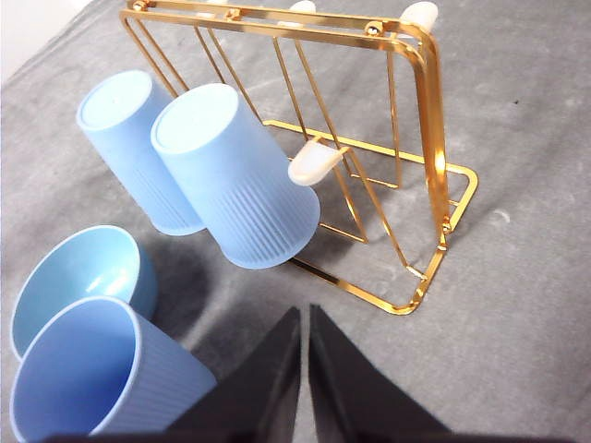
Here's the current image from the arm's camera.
(1) I'd like to know the distance between the cupboard at 435,185 and the bowl at 83,271.
Options: 491 millimeters | 311 millimeters
Solution: 311 millimeters
(2) Which of the spot at pixel 301,111 and the spot at pixel 184,77 is at the front, depth-wise?
Options: the spot at pixel 301,111 | the spot at pixel 184,77
Solution: the spot at pixel 301,111
(3) Range to the bowl at 83,271?
Options: 533 millimeters | 262 millimeters | 374 millimeters
Solution: 374 millimeters
